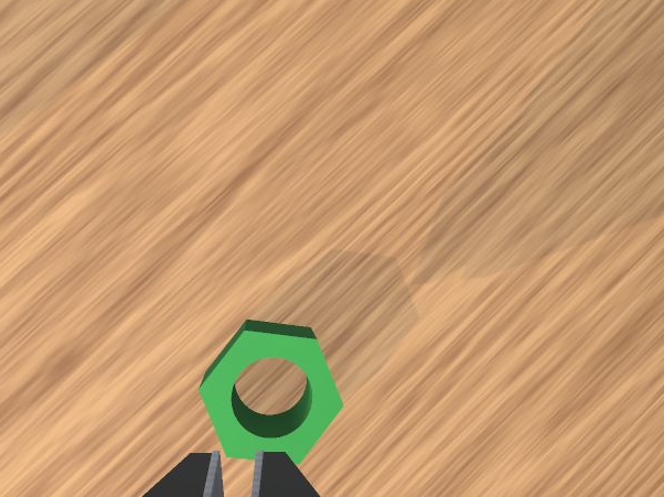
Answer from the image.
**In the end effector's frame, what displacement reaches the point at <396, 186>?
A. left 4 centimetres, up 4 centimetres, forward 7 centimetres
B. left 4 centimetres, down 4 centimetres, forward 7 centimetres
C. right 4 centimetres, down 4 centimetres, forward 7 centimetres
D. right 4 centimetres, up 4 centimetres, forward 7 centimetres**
D

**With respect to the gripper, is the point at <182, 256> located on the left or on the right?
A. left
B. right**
A

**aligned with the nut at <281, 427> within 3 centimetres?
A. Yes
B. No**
A

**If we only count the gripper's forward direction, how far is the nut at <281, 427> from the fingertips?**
3 centimetres

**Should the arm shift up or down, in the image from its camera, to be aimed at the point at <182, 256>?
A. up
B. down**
A

